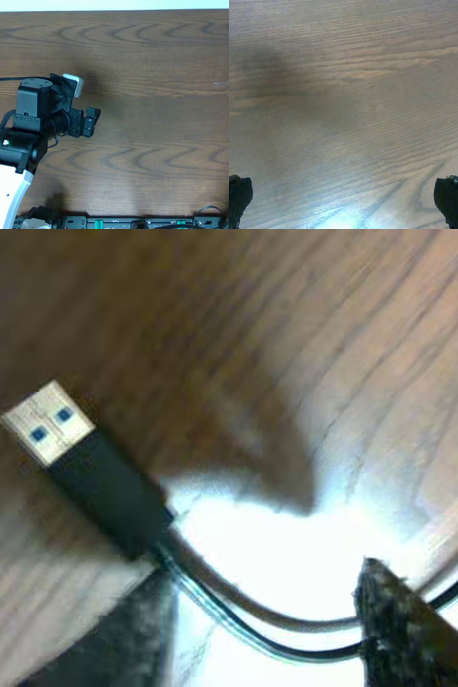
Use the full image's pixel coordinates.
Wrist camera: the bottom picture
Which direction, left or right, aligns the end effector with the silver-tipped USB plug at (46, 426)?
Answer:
left
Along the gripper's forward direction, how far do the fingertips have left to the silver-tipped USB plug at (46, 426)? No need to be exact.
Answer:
about 1 cm
